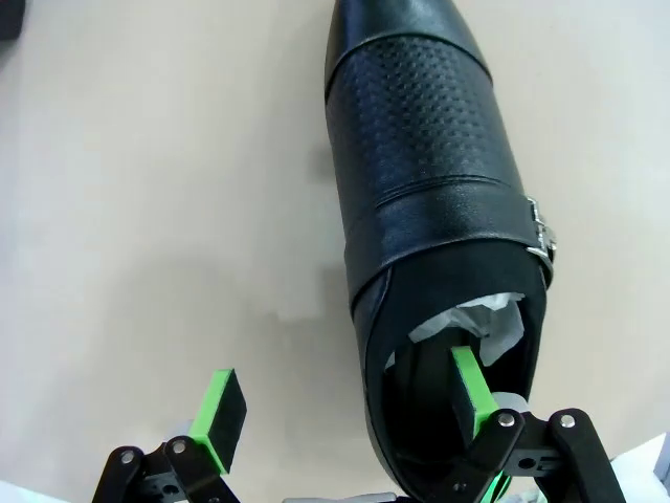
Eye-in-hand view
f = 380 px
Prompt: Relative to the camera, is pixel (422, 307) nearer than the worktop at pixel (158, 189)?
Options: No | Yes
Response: Yes

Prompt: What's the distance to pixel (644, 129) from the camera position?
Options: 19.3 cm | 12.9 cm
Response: 19.3 cm

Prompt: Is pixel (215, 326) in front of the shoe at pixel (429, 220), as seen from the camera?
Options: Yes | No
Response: No

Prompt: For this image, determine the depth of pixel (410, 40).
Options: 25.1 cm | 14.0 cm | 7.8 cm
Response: 14.0 cm

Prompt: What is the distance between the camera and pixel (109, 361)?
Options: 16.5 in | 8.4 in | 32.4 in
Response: 8.4 in

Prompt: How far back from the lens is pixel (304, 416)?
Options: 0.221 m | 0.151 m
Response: 0.221 m

